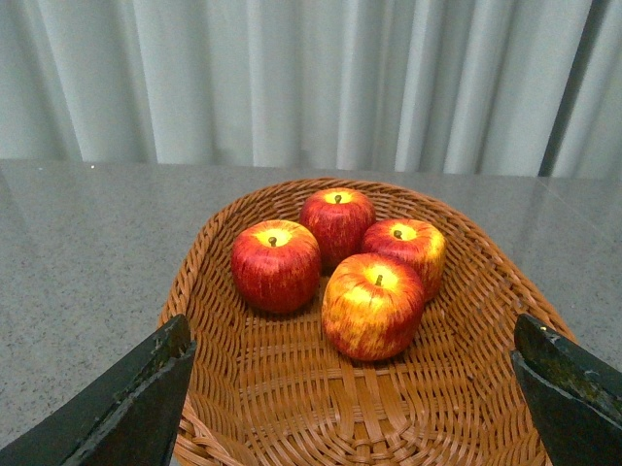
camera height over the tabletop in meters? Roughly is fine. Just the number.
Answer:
0.22
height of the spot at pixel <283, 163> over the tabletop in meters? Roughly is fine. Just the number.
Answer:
0.00
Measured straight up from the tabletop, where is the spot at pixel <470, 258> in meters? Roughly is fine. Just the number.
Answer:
0.05
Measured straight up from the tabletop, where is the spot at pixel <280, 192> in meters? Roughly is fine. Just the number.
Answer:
0.06
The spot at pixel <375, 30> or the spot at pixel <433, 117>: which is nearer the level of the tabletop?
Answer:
spot at pixel <433, 117>
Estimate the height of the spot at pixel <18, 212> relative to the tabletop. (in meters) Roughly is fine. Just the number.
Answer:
0.00
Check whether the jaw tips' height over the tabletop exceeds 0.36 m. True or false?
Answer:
false
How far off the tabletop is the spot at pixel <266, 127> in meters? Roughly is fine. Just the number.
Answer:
0.07
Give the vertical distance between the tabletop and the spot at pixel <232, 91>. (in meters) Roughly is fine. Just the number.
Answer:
0.11
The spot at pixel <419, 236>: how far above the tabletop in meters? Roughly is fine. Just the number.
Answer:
0.07
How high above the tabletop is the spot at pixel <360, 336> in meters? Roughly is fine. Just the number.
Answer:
0.05
